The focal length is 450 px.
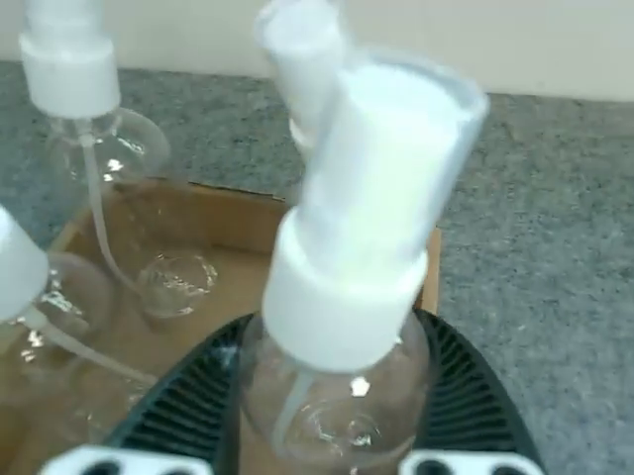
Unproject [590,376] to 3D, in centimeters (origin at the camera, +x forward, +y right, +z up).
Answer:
(18.9, 11.1, -5.8)

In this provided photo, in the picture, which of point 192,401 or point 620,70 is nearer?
point 192,401

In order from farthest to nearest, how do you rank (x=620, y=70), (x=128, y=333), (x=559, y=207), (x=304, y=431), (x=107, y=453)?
(x=620, y=70)
(x=559, y=207)
(x=128, y=333)
(x=304, y=431)
(x=107, y=453)

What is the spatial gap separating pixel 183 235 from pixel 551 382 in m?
0.180

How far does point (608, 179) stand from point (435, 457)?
239mm

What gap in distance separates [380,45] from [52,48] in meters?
0.226

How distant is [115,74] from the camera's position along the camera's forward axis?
12.8cm

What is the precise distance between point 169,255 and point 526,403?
6.89 inches

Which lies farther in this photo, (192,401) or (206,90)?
(206,90)

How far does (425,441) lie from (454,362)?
0.076 ft

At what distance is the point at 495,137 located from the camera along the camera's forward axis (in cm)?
27.8

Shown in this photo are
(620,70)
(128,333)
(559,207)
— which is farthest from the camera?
(620,70)

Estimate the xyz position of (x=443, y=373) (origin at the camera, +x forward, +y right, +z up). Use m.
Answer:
(0.100, 0.026, -0.030)

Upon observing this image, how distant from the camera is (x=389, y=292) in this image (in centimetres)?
7.6

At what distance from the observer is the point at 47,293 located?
10.3 centimetres

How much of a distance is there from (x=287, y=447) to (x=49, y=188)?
231 mm

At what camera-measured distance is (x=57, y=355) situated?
11.2 centimetres

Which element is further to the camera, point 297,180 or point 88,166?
point 297,180

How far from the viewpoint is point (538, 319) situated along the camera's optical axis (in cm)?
20.5

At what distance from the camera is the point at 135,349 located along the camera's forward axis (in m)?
0.197

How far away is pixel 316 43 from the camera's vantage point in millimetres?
84

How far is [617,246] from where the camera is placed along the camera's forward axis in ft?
0.751

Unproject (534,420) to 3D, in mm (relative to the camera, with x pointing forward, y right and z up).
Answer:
(179, 82, -73)
